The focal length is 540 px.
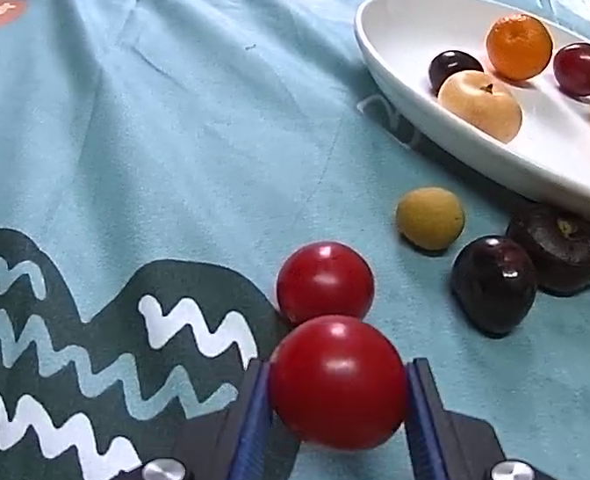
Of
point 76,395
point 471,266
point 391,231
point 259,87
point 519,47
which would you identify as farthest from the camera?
point 519,47

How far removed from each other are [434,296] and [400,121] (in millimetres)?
119

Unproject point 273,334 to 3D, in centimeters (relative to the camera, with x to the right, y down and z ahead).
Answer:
(-0.7, 3.1, 17.6)

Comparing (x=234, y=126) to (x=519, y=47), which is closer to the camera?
(x=234, y=126)

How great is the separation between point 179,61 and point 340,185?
131mm

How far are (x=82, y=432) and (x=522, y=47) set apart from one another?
0.330m

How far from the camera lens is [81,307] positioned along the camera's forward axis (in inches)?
6.63

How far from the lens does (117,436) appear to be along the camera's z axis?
5.53 inches

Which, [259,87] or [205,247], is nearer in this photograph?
[205,247]

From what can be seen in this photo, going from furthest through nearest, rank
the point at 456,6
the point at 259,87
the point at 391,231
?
1. the point at 456,6
2. the point at 259,87
3. the point at 391,231

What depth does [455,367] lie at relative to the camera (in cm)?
18.0

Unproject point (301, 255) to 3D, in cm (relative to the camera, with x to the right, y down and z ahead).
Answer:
(0.2, 0.5, 17.4)

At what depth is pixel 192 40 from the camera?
0.317 meters

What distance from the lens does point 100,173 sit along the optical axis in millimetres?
217

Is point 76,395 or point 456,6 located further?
point 456,6

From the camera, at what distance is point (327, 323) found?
0.121m

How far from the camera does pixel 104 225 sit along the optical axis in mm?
197

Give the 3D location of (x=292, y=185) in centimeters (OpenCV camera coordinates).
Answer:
(-0.1, -2.4, 23.3)

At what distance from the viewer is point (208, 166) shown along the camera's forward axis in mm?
233

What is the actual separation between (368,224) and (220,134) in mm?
83

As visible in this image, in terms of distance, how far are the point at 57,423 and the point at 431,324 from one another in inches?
5.18

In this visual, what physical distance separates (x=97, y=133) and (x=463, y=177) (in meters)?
0.177

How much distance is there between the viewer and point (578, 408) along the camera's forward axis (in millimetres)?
171
